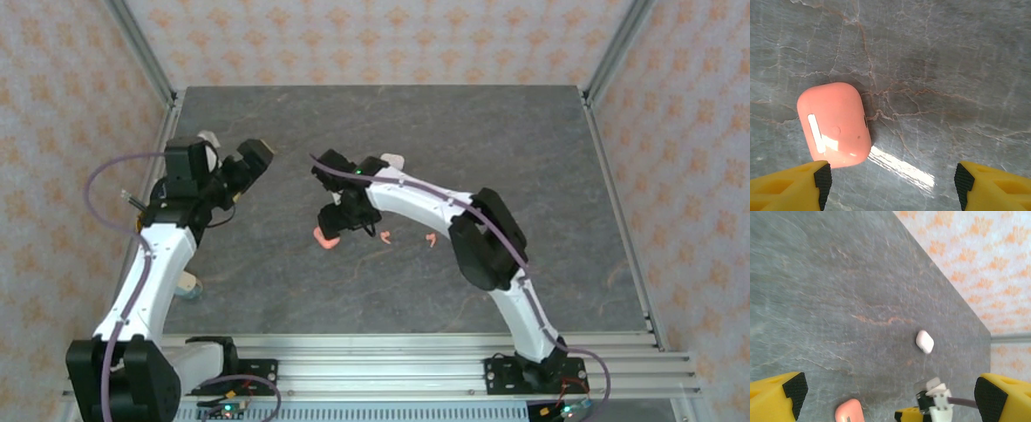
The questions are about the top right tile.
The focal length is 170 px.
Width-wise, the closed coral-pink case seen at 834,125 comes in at 4.3 centimeters.
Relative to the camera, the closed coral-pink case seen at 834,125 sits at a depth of 11.1 centimeters.
